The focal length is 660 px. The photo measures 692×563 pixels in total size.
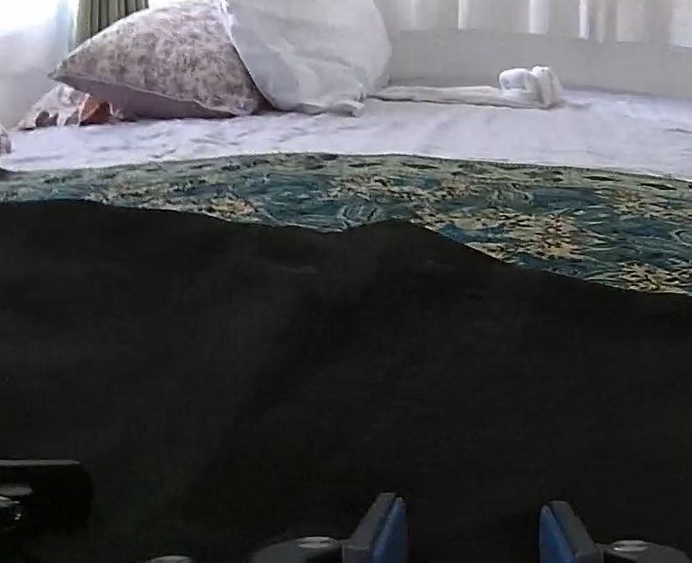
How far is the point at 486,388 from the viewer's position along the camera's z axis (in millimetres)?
224

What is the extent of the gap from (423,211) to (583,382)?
269mm

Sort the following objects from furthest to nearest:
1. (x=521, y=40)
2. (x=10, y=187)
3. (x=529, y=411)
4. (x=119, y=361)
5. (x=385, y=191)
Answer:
1. (x=521, y=40)
2. (x=10, y=187)
3. (x=385, y=191)
4. (x=119, y=361)
5. (x=529, y=411)

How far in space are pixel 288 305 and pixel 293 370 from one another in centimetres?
4.4

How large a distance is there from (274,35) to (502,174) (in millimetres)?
655

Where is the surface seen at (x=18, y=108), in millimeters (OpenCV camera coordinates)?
(-888, -472, 1606)

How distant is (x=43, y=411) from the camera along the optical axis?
21.6 centimetres

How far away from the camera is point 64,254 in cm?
31.7

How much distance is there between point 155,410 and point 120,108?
116.8cm

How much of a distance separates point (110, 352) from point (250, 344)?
5.6 cm

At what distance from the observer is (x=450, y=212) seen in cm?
47.8

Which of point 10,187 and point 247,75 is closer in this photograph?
point 10,187

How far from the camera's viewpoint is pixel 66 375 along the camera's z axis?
234 millimetres

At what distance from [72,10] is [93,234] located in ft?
5.705

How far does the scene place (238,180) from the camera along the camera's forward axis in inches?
23.53

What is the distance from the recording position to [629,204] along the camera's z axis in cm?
49.8

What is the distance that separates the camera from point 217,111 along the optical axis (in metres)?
1.140

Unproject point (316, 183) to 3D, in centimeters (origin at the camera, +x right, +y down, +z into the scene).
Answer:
(-2.6, -8.3, 57.3)

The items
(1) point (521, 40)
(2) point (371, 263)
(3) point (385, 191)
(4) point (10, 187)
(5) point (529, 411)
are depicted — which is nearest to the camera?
(5) point (529, 411)

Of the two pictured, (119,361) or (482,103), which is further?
(482,103)

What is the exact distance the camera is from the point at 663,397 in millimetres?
210

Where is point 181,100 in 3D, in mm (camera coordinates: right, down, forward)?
(-302, -325, 1154)

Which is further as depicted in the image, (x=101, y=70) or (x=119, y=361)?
(x=101, y=70)
